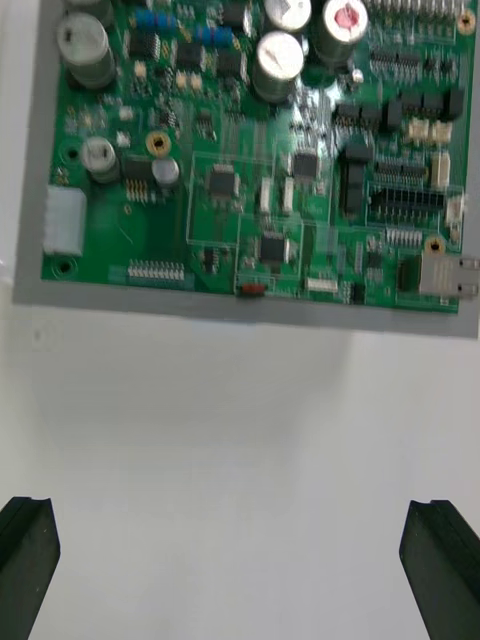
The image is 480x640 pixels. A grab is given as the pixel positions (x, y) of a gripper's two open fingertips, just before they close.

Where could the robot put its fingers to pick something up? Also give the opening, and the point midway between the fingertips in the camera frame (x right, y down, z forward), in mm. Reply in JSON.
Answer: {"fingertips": [[95, 113], [159, 228]], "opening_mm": 51, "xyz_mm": [-42, -58, 153]}

